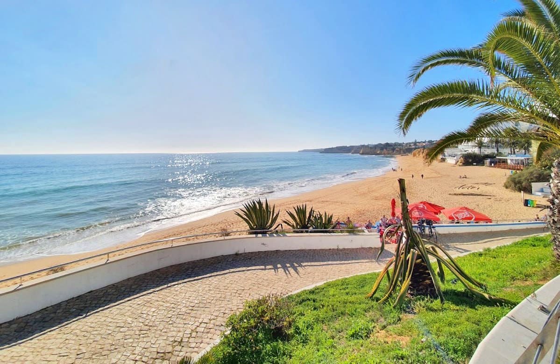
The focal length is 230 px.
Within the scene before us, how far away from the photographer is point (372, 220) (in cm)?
1633

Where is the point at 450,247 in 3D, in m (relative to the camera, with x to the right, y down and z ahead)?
(6.35, 2.45, 8.72)

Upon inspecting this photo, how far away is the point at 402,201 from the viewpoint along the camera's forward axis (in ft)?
13.0

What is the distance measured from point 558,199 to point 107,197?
35.7 meters

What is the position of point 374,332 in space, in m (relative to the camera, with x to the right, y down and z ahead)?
(1.39, 2.20, 3.42)

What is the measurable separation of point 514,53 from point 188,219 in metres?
20.7

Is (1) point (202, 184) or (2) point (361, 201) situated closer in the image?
(2) point (361, 201)

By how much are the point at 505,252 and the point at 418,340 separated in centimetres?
589

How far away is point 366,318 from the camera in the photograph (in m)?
3.80

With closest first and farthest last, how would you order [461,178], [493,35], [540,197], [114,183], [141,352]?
[141,352], [493,35], [540,197], [461,178], [114,183]

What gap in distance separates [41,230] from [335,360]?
75.2ft

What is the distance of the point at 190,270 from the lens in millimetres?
6566

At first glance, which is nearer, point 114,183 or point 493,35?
point 493,35

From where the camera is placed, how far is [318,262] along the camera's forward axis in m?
7.41

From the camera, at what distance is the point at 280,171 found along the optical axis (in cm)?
6359

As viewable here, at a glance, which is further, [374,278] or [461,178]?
[461,178]

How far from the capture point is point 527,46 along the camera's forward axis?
4.44 meters

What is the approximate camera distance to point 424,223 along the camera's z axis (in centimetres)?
1098

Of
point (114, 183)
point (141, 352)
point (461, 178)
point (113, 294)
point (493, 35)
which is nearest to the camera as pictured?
point (141, 352)

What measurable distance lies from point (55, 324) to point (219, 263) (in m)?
3.58

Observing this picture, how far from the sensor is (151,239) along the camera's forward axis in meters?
14.8

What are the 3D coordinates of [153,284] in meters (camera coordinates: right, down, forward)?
(-3.15, 2.56, 5.83)

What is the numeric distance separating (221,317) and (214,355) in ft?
4.66
